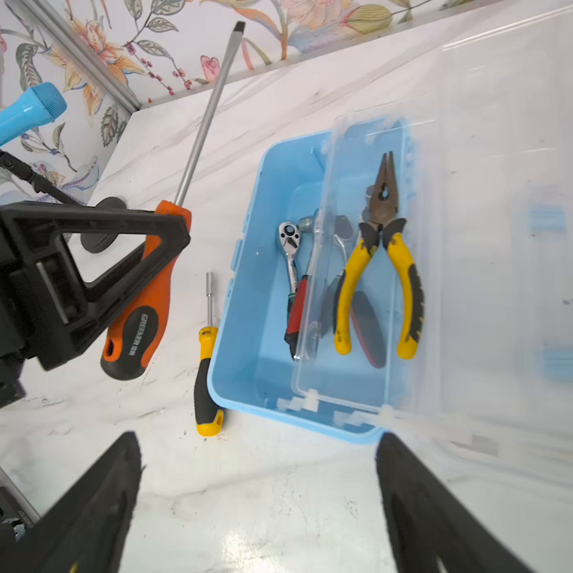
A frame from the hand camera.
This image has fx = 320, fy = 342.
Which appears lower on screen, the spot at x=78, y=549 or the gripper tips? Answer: The spot at x=78, y=549.
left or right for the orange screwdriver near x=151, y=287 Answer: left
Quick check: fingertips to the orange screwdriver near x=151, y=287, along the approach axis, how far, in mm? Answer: 94
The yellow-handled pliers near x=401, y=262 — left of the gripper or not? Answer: No.
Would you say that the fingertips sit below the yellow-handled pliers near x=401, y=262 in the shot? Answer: Yes.
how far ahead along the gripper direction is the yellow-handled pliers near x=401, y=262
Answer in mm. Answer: 139
